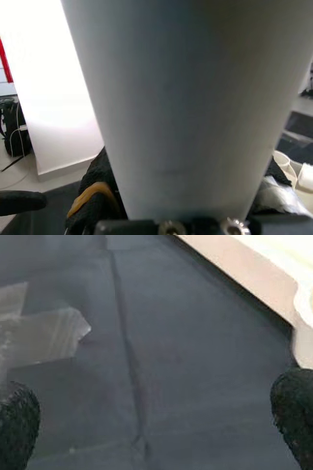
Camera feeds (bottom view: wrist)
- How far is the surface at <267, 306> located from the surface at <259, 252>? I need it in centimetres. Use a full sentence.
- distance from the surface at <267, 306> to the surface at <259, 252> is roughly 3.5 centimetres
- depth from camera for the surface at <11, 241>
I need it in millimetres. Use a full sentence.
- Looking through the camera, the surface at <11, 241> is about 390 millimetres away.
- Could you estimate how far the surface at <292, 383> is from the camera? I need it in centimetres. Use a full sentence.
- From where the picture was taken, the surface at <292, 383> is about 9.6 centimetres away.
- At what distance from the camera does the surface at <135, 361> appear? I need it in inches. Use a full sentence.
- Measured from the camera, the surface at <135, 361> is 9.4 inches away.
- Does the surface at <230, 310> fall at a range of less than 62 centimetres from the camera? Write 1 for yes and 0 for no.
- 1
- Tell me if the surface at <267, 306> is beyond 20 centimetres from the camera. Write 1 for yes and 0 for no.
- 1
